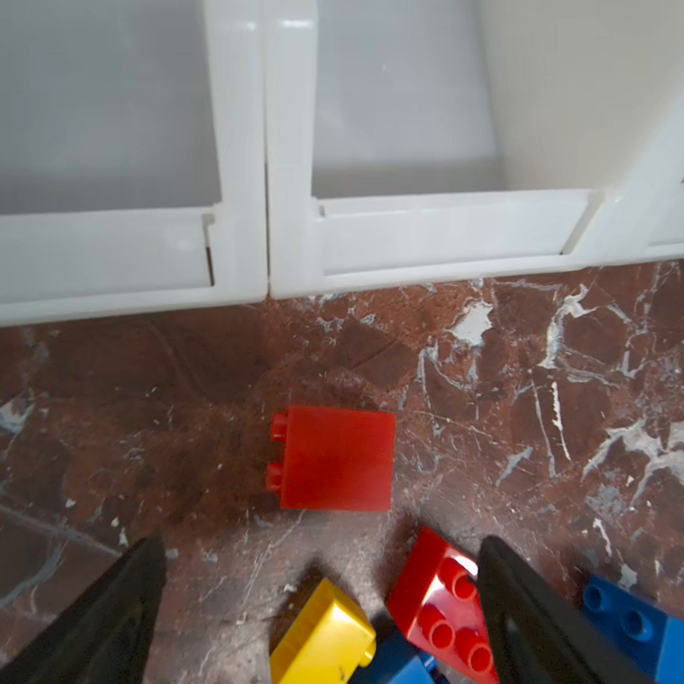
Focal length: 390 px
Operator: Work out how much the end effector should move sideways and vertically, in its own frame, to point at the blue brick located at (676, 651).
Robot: 12.7 cm right; 6.5 cm down
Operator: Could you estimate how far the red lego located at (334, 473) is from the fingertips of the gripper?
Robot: About 3.9 cm
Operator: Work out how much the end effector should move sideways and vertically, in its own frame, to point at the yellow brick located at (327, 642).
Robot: 0.3 cm right; 5.2 cm down
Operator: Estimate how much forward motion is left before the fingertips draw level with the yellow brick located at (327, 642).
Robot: About 1.0 cm
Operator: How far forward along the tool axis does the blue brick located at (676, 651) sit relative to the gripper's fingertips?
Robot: About 1.2 cm
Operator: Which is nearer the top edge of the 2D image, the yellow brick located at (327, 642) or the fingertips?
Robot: The fingertips
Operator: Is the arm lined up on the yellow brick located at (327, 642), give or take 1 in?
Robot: No
